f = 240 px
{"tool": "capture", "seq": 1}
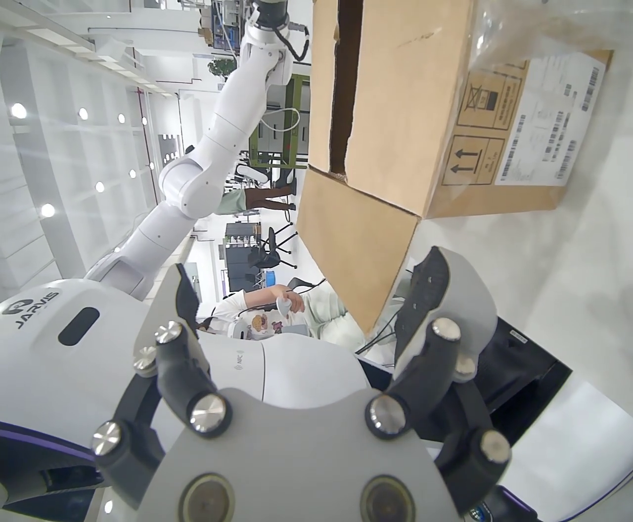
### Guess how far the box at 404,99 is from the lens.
17.0cm

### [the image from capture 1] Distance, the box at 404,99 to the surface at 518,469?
75.9cm

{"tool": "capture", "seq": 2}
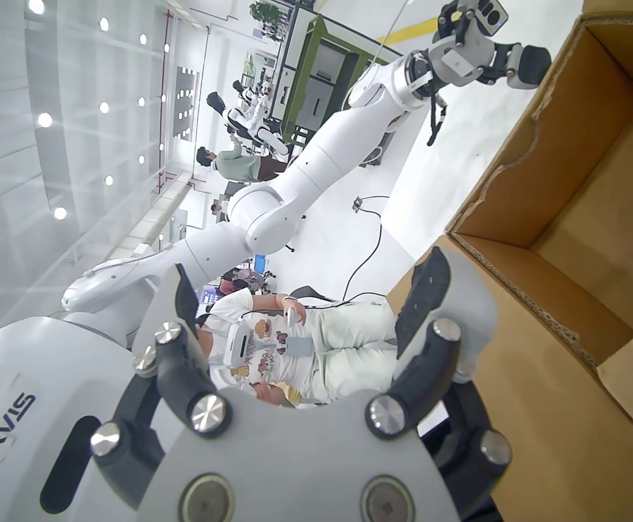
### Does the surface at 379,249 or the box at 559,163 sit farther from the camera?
the surface at 379,249

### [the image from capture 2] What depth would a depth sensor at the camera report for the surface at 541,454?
15.2cm

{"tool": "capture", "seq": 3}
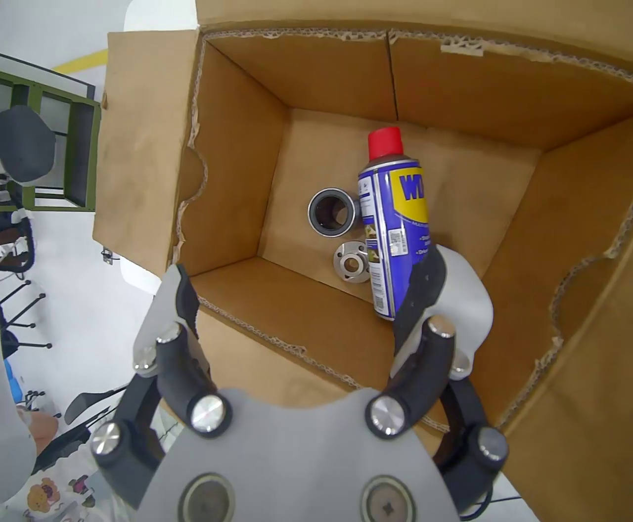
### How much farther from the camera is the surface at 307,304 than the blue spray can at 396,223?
5.4cm

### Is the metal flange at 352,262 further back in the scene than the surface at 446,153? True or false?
true

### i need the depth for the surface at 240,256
34.1cm

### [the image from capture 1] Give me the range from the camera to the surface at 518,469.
44.2cm

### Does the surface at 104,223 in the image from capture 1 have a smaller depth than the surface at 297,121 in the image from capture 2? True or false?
false

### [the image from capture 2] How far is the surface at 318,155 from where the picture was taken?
39.3cm

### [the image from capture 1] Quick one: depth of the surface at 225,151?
46.1cm

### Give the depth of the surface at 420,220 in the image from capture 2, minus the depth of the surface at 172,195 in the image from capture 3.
33.2cm

